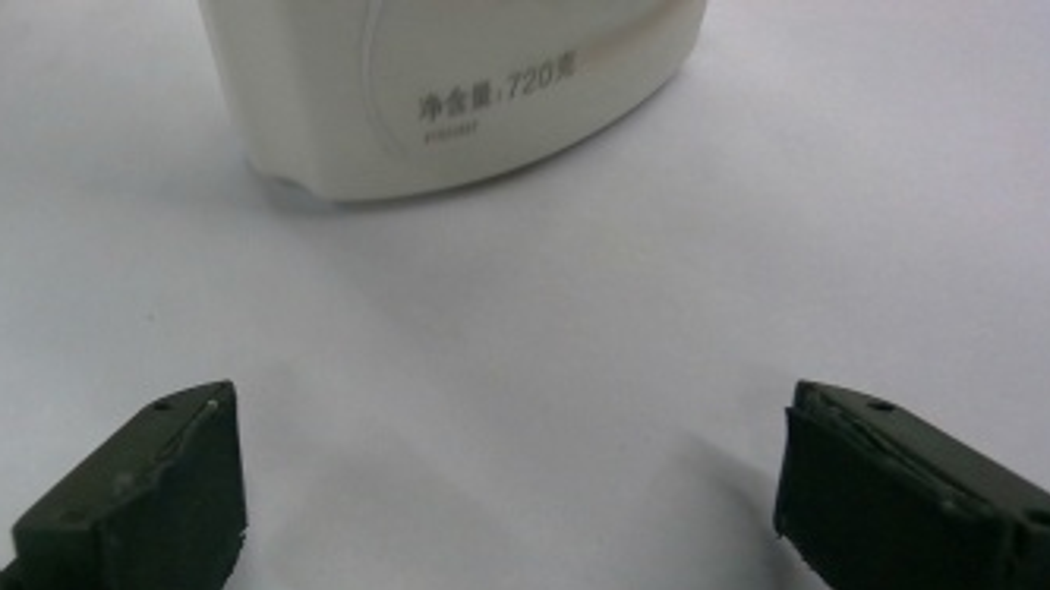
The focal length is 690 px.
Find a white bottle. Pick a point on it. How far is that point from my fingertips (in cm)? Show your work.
Where the fingertips would meet: at (504, 418), depth: about 11.2 cm
White bottle: at (402, 96), depth: about 11.5 cm
Forward = object depth - fingertip depth = 11.5 - 11.2 = 0.3 cm
Right of the fingertips: about -1.7 cm
Down from the fingertips: about -5.4 cm
Straight-line distance = sqrt(forward^2 + right^2 + down^2) = sqrt(0.3^2 + (-1.7)^2 + (-5.4)^2) = 5.7 cm
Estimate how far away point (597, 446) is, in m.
0.114
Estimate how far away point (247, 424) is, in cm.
11.8
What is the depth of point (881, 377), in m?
0.117
